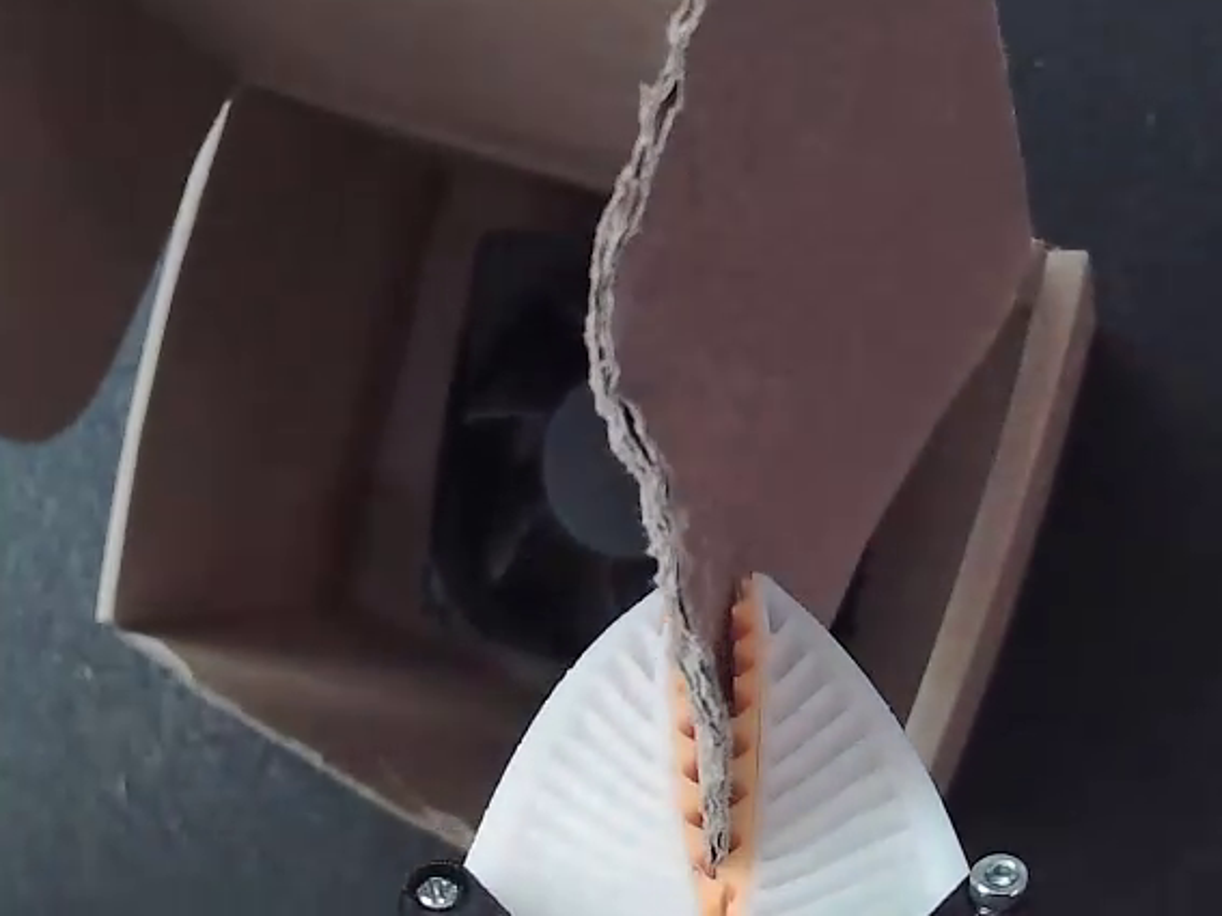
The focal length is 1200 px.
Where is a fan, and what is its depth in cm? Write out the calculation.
Location: (539, 544)
Edges: (536, 654), (558, 233)
Size in pixels = √((558 − 536)² + (654 − 233)²) = 422 px
Actual size ≈ 9.6 cm
Depth = focal length × actual size ÷ size in pixels = 1200 × 9.6 ÷ 422 = 27.3 cm
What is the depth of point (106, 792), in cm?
34.4
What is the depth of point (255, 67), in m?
0.219
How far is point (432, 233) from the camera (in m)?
0.295
